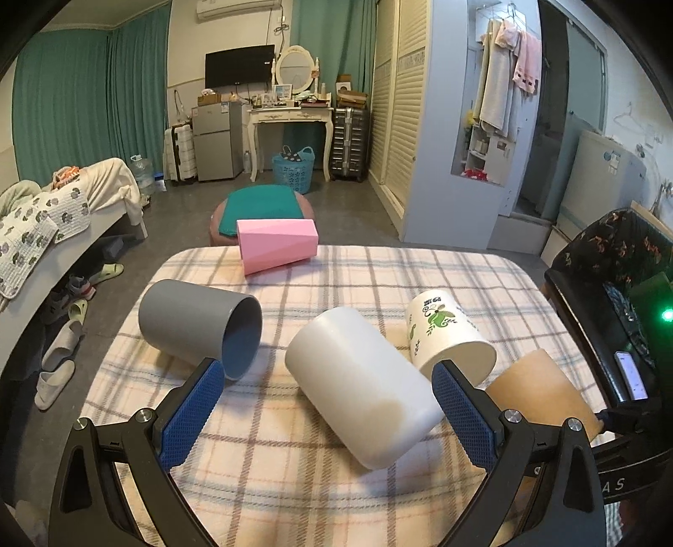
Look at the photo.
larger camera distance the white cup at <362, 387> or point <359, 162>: point <359, 162>
